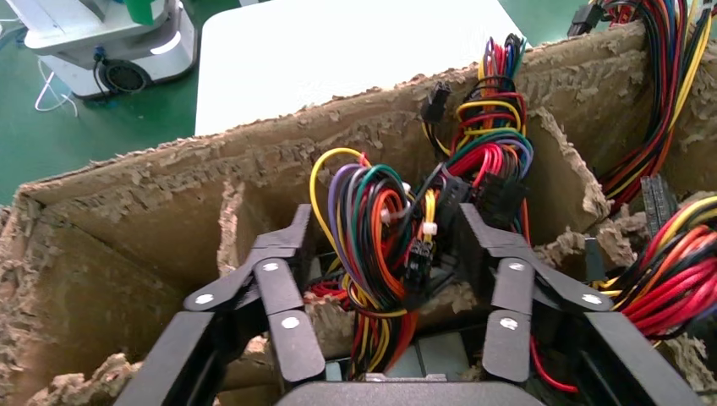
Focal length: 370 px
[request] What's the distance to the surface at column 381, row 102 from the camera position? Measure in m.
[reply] Approximately 0.199 m
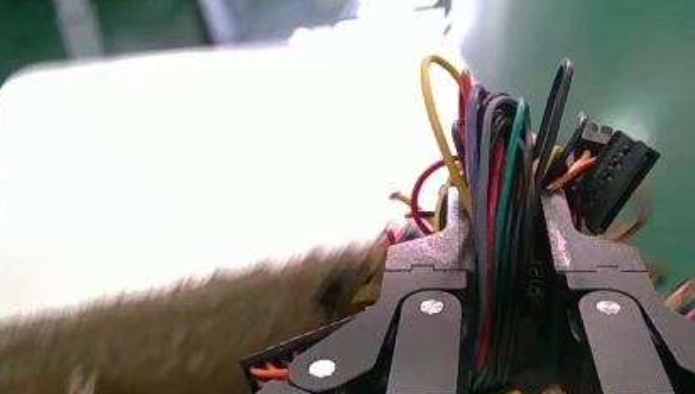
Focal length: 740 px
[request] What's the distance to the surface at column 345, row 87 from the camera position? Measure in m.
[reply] Approximately 0.973 m
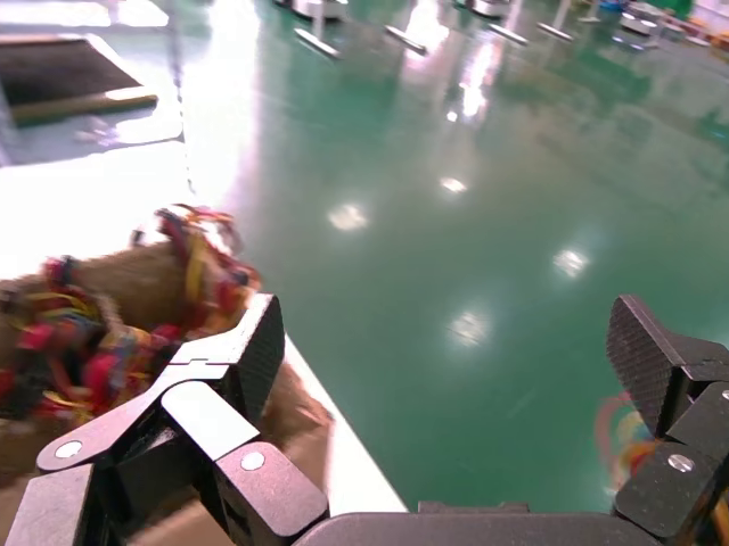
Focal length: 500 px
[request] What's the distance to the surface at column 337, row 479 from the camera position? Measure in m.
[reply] Approximately 0.582 m
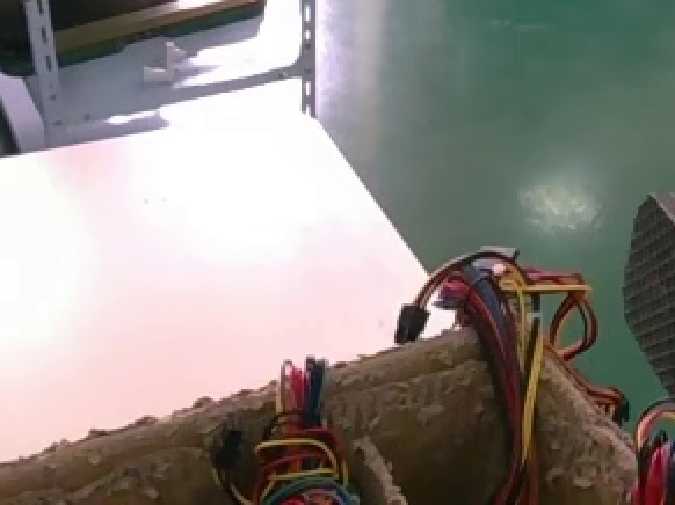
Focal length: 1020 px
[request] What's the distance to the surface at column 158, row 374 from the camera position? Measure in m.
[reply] Approximately 0.837 m
